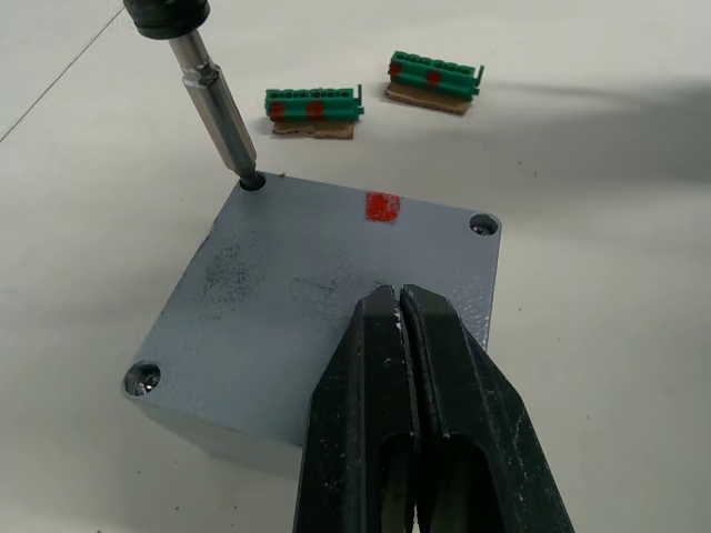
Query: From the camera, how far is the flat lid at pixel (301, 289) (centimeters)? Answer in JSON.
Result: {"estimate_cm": 10.6}
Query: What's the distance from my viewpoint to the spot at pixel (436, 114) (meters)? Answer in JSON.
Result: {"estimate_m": 0.243}
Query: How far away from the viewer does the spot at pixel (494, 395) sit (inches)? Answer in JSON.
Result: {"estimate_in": 2.5}
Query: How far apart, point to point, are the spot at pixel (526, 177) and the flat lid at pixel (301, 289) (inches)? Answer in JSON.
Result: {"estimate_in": 6.1}
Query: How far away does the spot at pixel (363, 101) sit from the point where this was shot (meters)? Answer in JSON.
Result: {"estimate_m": 0.250}
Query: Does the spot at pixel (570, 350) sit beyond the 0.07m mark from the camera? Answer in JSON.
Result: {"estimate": true}
